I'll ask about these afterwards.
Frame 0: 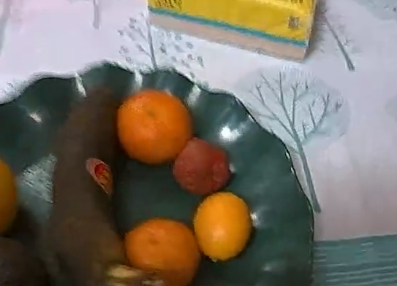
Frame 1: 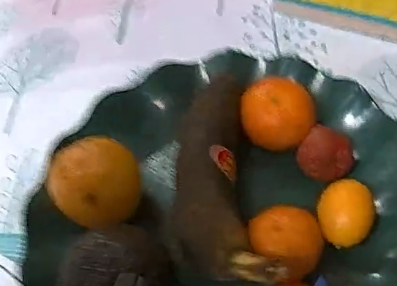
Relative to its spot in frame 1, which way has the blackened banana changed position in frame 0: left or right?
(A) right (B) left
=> B
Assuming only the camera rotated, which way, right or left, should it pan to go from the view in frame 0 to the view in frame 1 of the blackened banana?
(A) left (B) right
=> A
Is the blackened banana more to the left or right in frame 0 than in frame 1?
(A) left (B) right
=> A
